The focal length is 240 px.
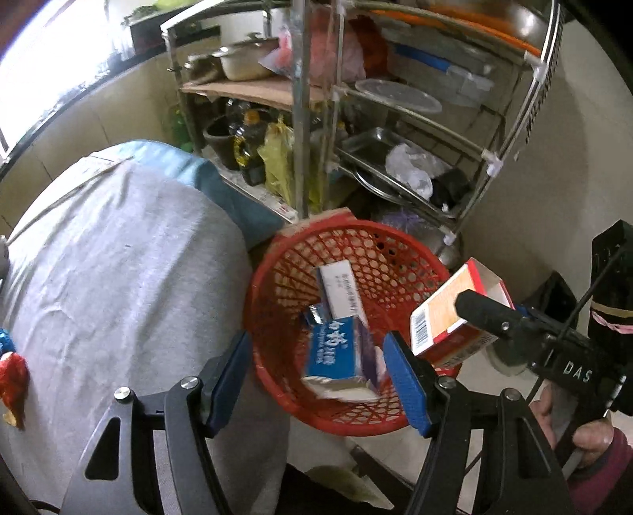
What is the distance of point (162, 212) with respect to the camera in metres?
0.220

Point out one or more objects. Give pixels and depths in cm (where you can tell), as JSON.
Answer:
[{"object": "red mesh basket", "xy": [285, 273]}, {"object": "blue toothpaste box", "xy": [336, 353]}, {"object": "metal rack", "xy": [422, 123]}, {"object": "white box", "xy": [340, 289], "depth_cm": 31.9}, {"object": "grey cloth", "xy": [119, 277], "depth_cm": 19.0}]

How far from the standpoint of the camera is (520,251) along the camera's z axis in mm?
617

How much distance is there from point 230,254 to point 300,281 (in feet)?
0.421

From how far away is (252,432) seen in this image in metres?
0.162

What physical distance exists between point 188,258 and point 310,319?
193 mm

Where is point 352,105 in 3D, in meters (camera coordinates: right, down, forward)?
(0.130, -0.595, 0.714)

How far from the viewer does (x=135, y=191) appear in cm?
24.3

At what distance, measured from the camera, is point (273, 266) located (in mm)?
265

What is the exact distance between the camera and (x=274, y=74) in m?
0.537

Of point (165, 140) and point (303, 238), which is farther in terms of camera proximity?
point (165, 140)

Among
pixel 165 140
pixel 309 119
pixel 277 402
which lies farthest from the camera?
pixel 165 140

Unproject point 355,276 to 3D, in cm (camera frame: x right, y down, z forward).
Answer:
(5.8, 0.7, 35.5)

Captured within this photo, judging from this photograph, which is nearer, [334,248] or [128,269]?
[128,269]

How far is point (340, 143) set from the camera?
493mm

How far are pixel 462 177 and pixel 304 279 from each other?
430mm

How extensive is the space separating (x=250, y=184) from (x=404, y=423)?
85.4 centimetres

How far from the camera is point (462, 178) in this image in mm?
446
